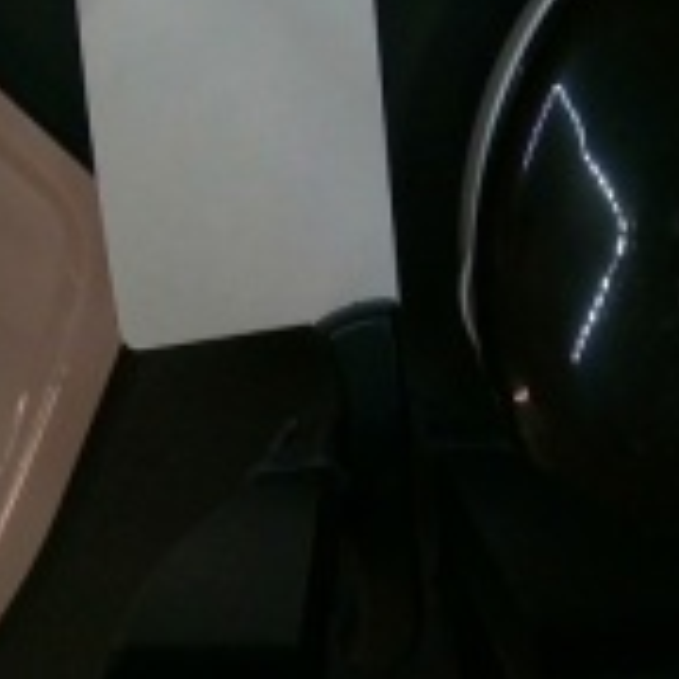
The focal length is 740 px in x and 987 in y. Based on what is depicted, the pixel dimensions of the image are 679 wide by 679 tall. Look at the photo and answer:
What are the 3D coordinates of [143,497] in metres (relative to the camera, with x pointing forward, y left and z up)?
(0.212, 0.056, -0.034)

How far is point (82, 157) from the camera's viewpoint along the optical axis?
0.19m

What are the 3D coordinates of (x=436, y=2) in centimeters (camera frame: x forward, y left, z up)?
(18.8, -2.4, 6.4)

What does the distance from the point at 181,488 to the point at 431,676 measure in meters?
0.09

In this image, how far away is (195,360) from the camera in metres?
0.20

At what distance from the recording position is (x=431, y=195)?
198 millimetres

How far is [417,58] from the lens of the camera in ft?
0.62

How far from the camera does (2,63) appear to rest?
7.24 inches

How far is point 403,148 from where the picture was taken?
0.20 meters

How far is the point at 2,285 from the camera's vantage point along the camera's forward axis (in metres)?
0.19

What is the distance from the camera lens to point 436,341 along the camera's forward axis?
20.7cm

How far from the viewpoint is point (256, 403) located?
0.683 feet

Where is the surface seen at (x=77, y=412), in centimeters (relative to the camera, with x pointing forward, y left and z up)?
(20.1, 7.2, -1.5)
